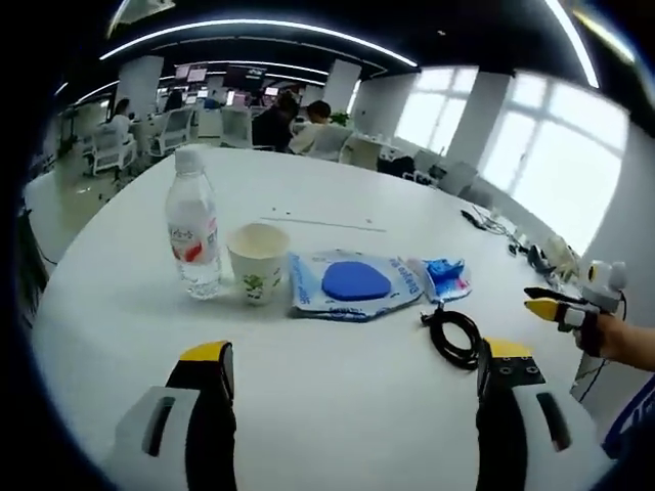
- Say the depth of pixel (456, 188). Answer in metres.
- 1.807 m
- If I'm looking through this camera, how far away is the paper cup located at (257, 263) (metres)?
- 0.202 m
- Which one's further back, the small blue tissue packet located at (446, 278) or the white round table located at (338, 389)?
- the small blue tissue packet
